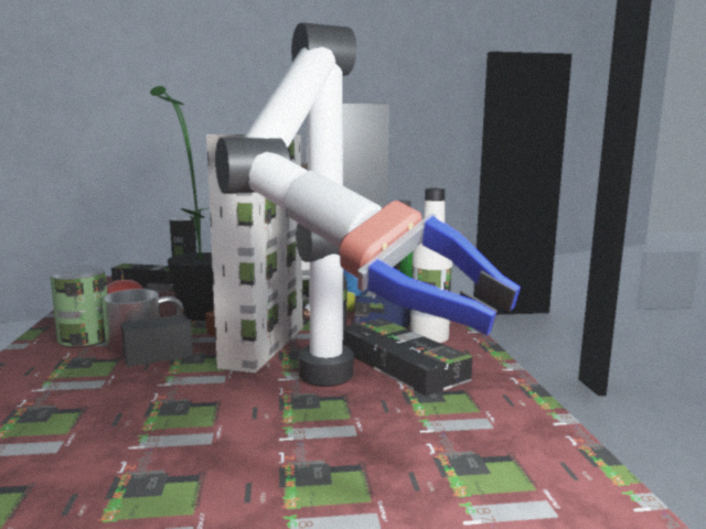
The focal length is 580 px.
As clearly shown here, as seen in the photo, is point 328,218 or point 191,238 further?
point 191,238

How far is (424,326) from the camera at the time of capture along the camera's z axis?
88.0 cm

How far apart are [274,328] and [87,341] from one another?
27.9cm

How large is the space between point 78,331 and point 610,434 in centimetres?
176.6

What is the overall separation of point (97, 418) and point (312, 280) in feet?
0.943

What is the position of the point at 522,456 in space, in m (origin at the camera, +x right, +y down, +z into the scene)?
(0.168, 0.191, 0.574)

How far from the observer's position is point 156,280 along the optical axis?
1.159 m

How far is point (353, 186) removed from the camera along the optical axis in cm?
286.1

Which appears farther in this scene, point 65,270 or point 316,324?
point 65,270

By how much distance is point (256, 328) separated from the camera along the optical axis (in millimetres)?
761

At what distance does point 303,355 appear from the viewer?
737 mm

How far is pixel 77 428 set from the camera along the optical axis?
0.622 m

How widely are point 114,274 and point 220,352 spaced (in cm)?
51.3

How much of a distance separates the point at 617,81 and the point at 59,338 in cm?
200.4

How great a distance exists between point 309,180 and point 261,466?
0.903 ft

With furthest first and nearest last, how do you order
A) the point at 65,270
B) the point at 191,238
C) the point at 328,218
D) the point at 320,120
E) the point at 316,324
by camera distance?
the point at 191,238, the point at 65,270, the point at 316,324, the point at 320,120, the point at 328,218

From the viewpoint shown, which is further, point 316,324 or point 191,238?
point 191,238

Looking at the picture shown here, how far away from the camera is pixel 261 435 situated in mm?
609

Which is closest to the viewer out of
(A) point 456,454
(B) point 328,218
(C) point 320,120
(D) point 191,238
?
(B) point 328,218

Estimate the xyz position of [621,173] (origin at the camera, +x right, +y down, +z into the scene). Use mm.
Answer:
(958, -324, 2067)

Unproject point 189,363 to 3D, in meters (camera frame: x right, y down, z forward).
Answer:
(-0.226, 0.136, 0.798)

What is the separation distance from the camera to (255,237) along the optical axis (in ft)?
2.423

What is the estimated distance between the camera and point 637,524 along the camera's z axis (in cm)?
47.6
